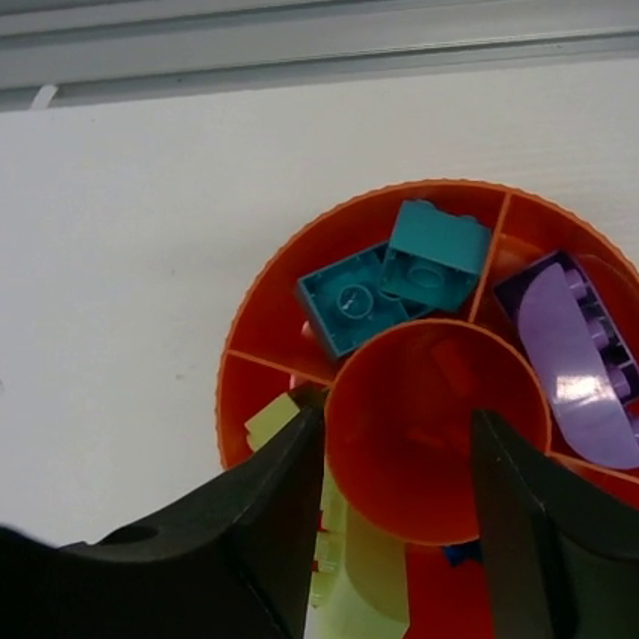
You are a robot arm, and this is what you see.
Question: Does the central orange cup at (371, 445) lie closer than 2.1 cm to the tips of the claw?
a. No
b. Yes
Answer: a

